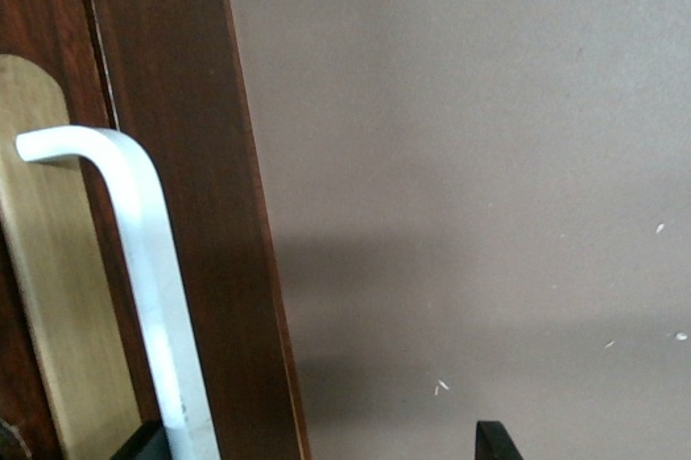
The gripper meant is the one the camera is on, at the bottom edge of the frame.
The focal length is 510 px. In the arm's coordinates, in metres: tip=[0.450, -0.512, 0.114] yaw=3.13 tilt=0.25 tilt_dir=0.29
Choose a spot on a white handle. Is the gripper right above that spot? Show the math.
White handle: at (162, 331)
Where the gripper would land: (391, 334)
Error right in the picture ≈ -0.032 m
Error up in the picture ≈ 0.049 m
Picture right, in the arm's axes = (cos(yaw), sin(yaw)) = (cos(3.13), sin(3.13)) = (-1.000, 0.012)
Picture up, in the arm's axes = (-sin(yaw), cos(yaw)) = (-0.012, -1.000)
Move = error right · picture right + error up · picture up = -0.032 · (-1.000, 0.012) + 0.049 · (-0.012, -1.000) = (0.031, -0.049) m
Target = tip + move = (0.450, -0.512) + (0.031, -0.049) = (0.481, -0.561) m
Length of the move = √(0.031² + (-0.049)²) = 0.058 m
Lined up (within 0.02 m)? 0.058 ≥ 0.02, so no
